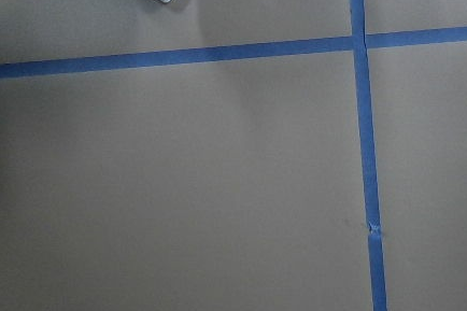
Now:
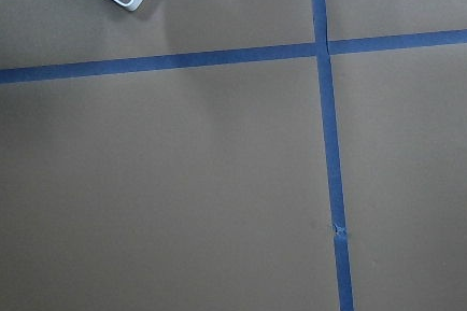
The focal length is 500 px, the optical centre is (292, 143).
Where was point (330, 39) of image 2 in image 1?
[368, 32]
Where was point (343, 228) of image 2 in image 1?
[378, 227]
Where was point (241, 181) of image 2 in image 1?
[274, 177]
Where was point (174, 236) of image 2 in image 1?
[206, 231]
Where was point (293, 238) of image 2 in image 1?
[326, 236]
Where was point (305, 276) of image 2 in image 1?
[337, 274]
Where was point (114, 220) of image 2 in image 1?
[146, 214]
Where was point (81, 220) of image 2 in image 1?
[113, 213]
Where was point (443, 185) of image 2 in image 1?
out of view
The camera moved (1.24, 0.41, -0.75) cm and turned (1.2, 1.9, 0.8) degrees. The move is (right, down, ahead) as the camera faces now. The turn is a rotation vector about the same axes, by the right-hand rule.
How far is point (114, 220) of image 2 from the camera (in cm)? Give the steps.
Same point in image 1: (146, 214)
Lens distortion: small
With the camera's turn undone = (146, 214) rotated by (-1.2, -1.9, -0.8) degrees = (128, 228)
Disparity in x = 128 - 114 = 14 px
Pixels from centre = 128 - 292 = -164 px
Depth = (focal length * move right - pixels from centre * move ahead) / disparity = (500 * 1.24 - (-164) * (-0.75)) / 14 = (620 - 123) / 14 = 497 / 14 = 35.5 cm
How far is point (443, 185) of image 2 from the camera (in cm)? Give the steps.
Same point in image 1: out of view, so can't triangulate
Estimated depth: about 36.8 cm
